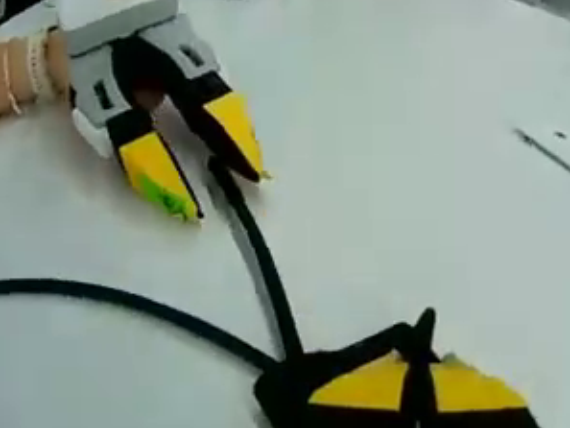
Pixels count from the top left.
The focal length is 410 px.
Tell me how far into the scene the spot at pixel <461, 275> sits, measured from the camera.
0.158m
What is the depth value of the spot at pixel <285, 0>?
0.575m
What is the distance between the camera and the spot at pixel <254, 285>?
0.161m
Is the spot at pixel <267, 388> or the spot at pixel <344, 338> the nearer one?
the spot at pixel <267, 388>
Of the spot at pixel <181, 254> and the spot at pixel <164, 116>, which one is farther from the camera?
the spot at pixel <164, 116>
